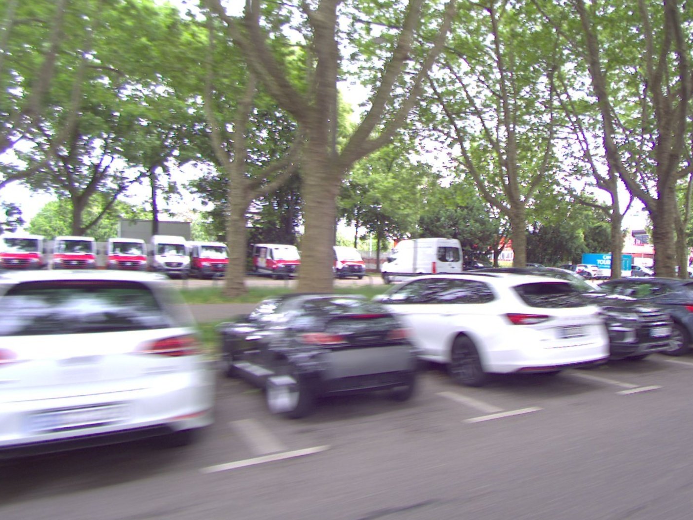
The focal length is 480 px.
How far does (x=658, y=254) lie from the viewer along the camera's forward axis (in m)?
16.6

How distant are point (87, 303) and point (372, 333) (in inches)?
108

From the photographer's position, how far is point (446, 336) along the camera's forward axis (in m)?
6.69

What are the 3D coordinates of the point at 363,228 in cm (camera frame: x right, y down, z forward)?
(169, -284, 4604)

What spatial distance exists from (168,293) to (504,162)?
21065mm

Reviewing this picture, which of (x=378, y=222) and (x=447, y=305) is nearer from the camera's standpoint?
(x=447, y=305)

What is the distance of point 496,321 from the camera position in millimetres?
5813

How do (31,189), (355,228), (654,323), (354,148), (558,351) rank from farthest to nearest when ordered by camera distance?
(355,228) → (31,189) → (354,148) → (654,323) → (558,351)

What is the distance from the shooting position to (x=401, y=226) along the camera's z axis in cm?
4142

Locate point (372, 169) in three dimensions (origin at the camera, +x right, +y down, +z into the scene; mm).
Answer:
(2342, -7943, 43955)

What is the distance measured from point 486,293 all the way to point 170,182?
41.6 m

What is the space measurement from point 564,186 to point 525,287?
2746 cm

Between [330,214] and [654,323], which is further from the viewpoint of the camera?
[330,214]

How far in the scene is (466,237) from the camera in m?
45.1

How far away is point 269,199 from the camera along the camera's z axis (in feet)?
138

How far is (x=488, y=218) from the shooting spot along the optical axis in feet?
160

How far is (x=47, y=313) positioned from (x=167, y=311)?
75cm

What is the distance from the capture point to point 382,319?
16.9 ft

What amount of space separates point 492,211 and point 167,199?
105 ft

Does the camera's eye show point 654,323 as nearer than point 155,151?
Yes

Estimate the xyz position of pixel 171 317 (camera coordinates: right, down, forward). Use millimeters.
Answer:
(-1324, 418, 3761)

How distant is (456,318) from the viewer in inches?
251

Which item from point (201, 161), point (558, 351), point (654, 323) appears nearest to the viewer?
point (558, 351)
